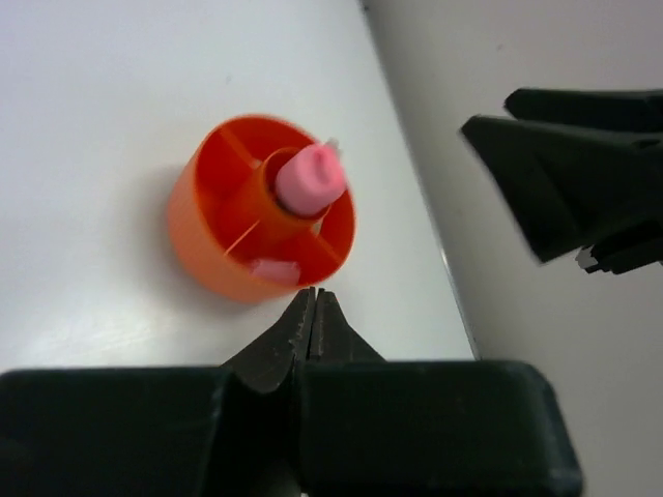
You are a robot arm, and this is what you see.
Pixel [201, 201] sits 13.8 in from the camera.
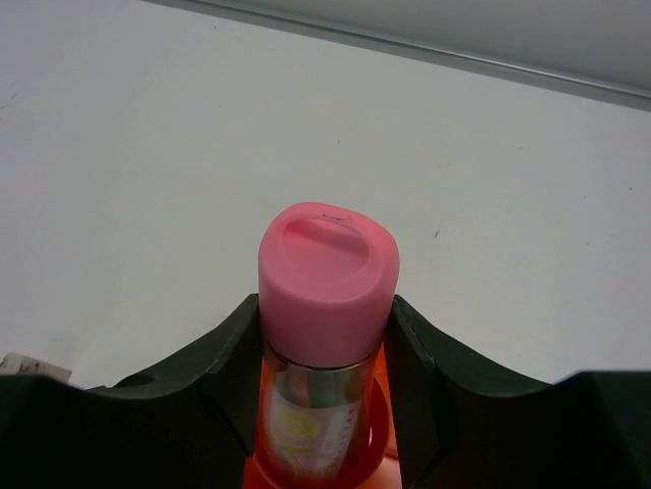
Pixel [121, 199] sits 14.7 in from the camera.
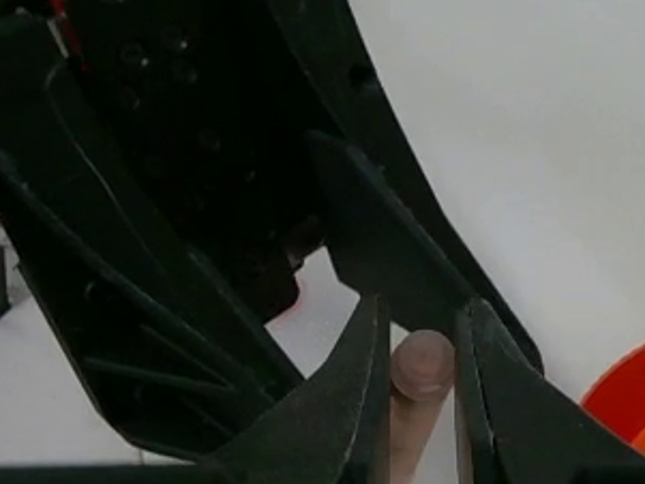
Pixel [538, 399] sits 3.8 in from the camera.
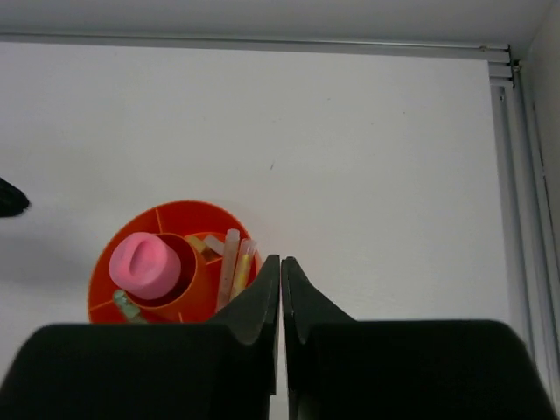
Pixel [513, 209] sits 15.4 in from the camera.
